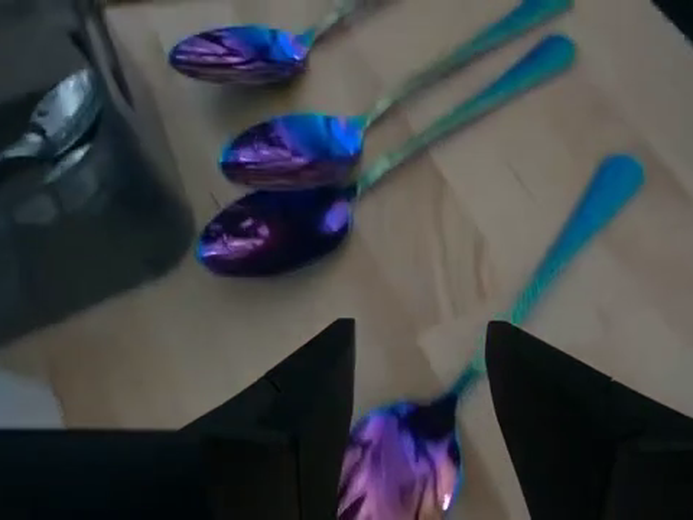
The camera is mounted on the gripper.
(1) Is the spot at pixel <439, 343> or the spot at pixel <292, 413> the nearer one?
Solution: the spot at pixel <292, 413>
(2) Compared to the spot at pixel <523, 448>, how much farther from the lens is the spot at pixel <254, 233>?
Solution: 10.0 cm
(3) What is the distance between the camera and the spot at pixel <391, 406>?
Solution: 16.9 cm
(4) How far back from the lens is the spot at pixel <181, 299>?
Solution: 20.0 cm
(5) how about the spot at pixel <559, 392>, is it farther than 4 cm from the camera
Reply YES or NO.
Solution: YES
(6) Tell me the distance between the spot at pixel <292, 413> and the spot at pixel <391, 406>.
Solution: 11.4 cm
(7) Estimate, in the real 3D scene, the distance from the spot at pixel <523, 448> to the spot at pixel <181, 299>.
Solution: 15.5 cm
